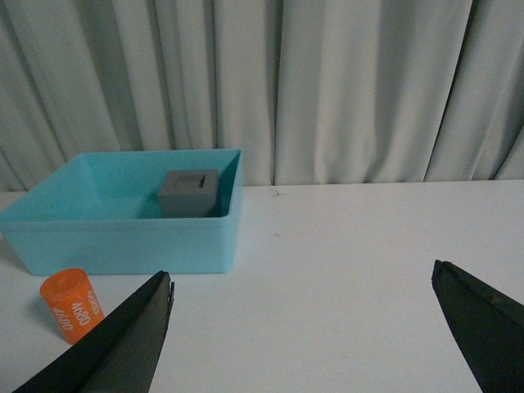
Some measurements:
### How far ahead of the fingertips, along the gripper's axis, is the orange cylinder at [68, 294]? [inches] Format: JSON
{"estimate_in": 7}

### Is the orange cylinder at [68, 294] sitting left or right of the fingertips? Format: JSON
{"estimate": "left"}

